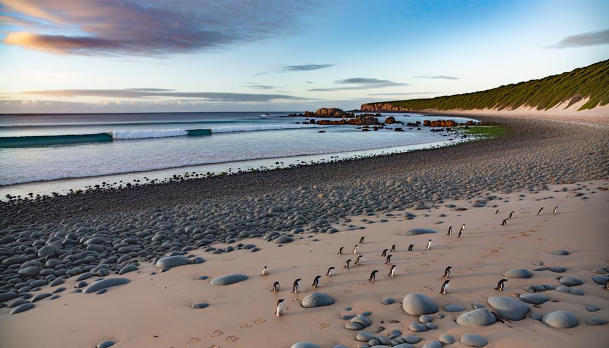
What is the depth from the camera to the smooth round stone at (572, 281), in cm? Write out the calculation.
Edges: (558, 281), (582, 281)
Actual span parallel to the image plane: about 29.3 cm
Span in pixels = 582 - 558 = 24 px
Focal length: about 340 px
Distance from the camera = focal length * actual span / span in pixels = 340 * 29.3 / 24 = 415.1 cm
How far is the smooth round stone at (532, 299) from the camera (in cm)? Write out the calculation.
Edges: (519, 298), (549, 298)
Actual span parallel to the image plane: about 34.5 cm
Span in pixels = 549 - 519 = 30 px
Distance from the camera = focal length * actual span / span in pixels = 340 * 34.5 / 30 = 391.0 cm
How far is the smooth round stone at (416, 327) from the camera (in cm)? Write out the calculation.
Edges: (408, 328), (427, 328)
Actual span parallel to the image plane: about 18.8 cm
Span in pixels = 427 - 408 = 19 px
Distance from the camera = focal length * actual span / span in pixels = 340 * 18.8 / 19 = 336.4 cm
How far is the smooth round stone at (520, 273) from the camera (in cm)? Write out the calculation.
Edges: (504, 273), (532, 273)
Actual span parallel to the image plane: about 37.1 cm
Span in pixels = 532 - 504 = 28 px
Distance from the camera = focal length * actual span / span in pixels = 340 * 37.1 / 28 = 450.5 cm
